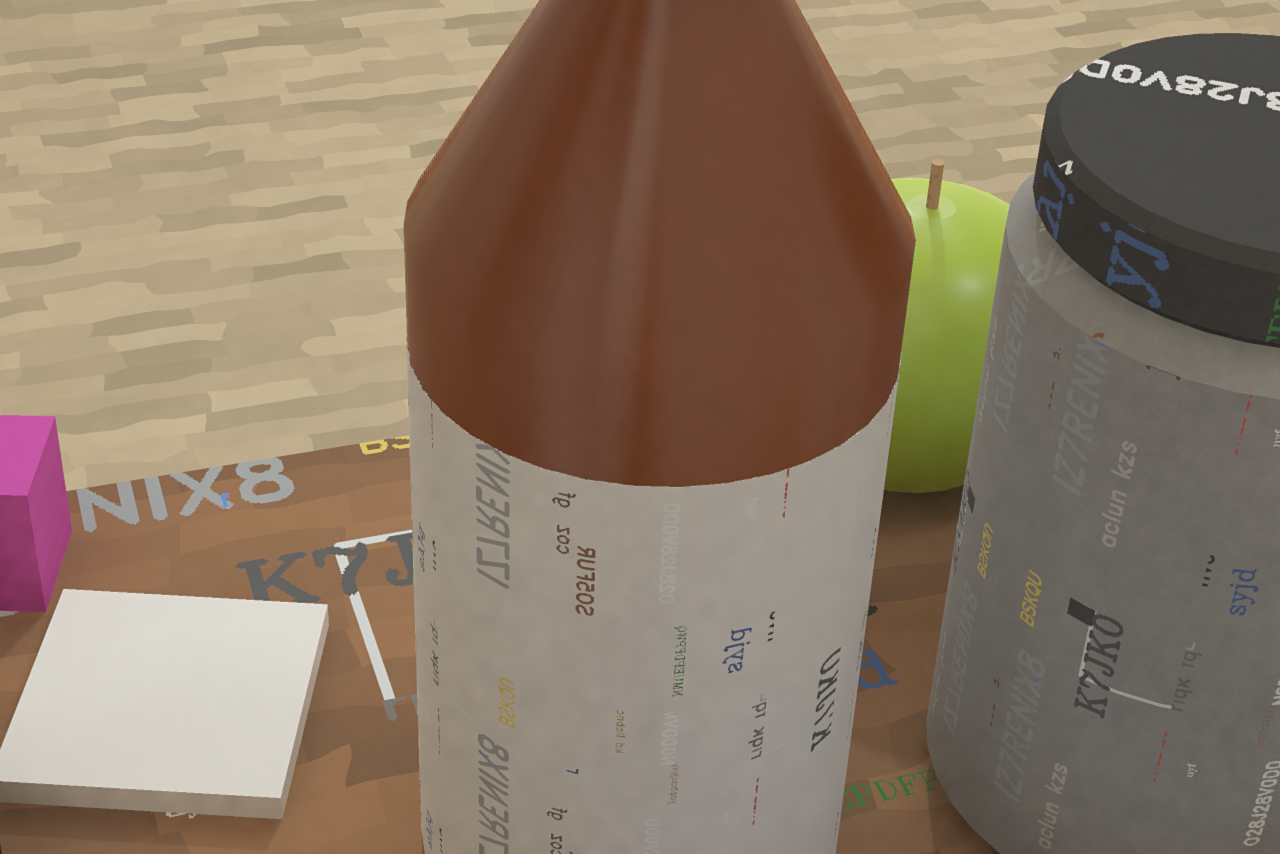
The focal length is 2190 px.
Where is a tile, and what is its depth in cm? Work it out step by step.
Pixel: (165, 704)
Opposite edges: (22, 694), (307, 712)
Span in pixels = sqrt((307 - 22)**2 + (712 - 694)**2) = 286 px
Real span ~ 5.2 cm
Distance from the camera = focal length * real span / span in pixels = 2190 * 5.2 / 286 = 39.8 cm
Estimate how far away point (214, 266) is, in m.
2.049
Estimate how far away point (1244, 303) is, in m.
0.299
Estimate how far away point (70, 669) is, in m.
0.404
